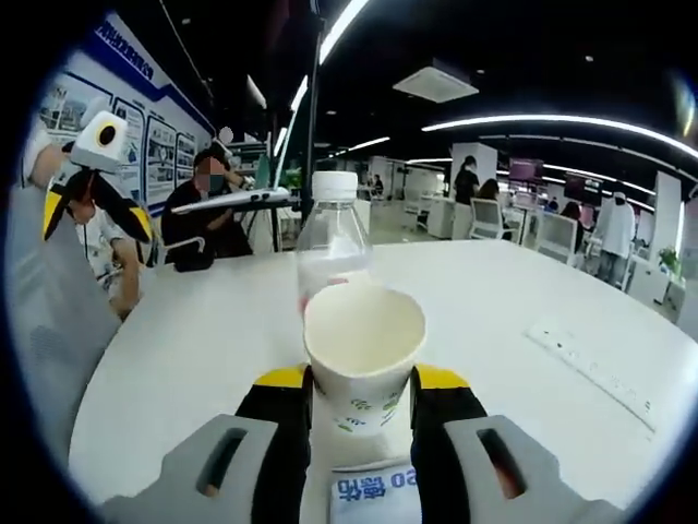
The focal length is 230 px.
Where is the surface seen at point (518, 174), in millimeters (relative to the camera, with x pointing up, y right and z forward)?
(1319, 2300, 2546)

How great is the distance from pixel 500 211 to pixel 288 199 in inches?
99.58

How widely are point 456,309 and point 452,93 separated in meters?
3.582

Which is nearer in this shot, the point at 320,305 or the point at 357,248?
the point at 320,305

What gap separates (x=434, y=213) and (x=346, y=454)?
4.408 m

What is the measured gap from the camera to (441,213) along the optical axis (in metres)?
3.951

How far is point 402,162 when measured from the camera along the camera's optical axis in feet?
17.827

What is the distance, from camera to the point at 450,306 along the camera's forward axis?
33.0 cm

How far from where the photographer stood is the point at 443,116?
4062mm

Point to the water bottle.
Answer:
(331, 242)

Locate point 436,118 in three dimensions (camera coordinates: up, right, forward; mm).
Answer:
(3356, 1759, 4253)

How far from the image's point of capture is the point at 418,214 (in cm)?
457.4

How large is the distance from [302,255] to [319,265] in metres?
0.019

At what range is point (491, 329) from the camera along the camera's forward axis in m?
0.270

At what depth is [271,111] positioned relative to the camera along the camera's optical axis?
1323 millimetres

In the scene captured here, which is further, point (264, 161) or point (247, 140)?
point (247, 140)

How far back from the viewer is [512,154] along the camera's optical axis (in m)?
4.403

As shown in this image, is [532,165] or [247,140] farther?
[247,140]
